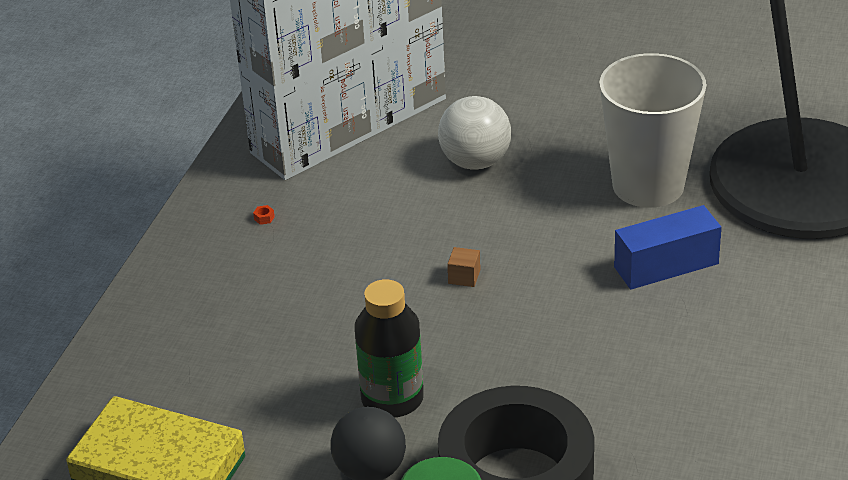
distance from the cup at (x=651, y=137) to point (x=639, y=138) is roughly 0.01 m
distance from the bottle at (x=389, y=351) to the ball at (x=368, y=444) is roughly 0.08 m
distance from point (x=133, y=342) to the block at (x=667, y=247) is roughly 0.45 m
distance from point (x=408, y=382) to point (x=479, y=398) is roughly 0.07 m
distance from point (x=770, y=159) to point (x=678, y=238) is roughly 0.17 m
The scene depth at point (x=639, y=138) is 1.55 m.
From the viewpoint of this photo, the ball at (x=368, y=444) is 1.33 m away.
The picture puts the cup at (x=651, y=137) at a depth of 1.55 m.
